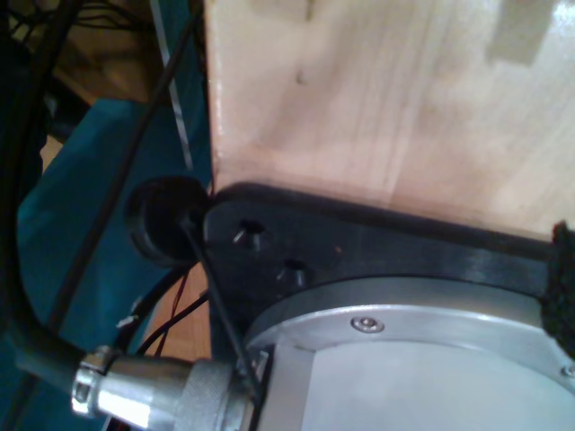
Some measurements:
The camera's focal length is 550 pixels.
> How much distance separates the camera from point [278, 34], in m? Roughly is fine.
0.09 m.
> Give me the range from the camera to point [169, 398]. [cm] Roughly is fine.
15 cm.
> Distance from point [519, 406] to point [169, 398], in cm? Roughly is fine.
9 cm.
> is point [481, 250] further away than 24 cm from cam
No.
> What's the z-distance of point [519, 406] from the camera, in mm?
129 mm.
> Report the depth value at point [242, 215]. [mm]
125 mm.
